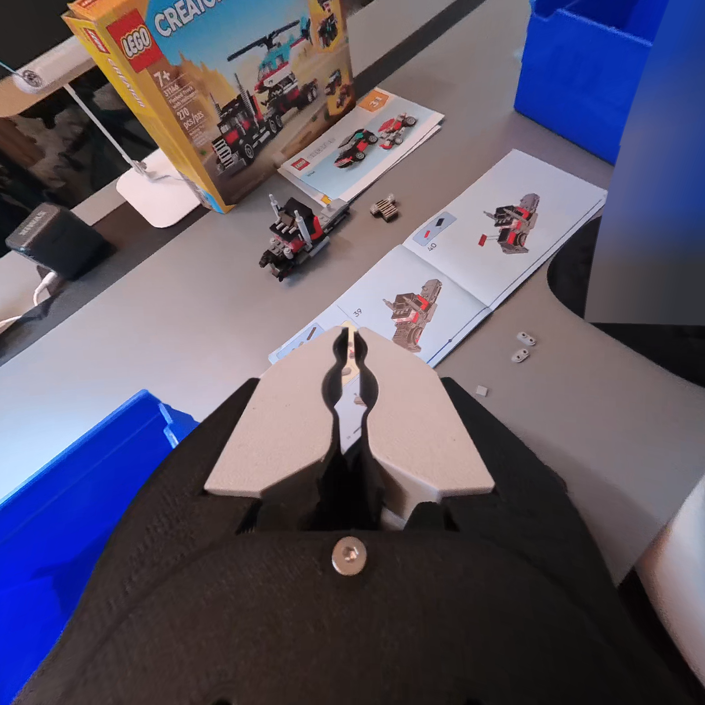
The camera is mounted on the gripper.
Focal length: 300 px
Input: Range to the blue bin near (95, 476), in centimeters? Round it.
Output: 22 centimeters, roughly.
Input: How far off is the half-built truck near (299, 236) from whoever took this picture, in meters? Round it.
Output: Estimated at 0.32 meters.
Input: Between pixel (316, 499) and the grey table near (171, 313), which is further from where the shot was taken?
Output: That would be the grey table near (171, 313).
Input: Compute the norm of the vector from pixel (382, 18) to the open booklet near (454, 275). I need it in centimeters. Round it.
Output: 56 centimeters
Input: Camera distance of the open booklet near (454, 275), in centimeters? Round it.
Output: Maybe 31 centimeters.
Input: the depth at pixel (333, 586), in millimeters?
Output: Around 46 millimeters.
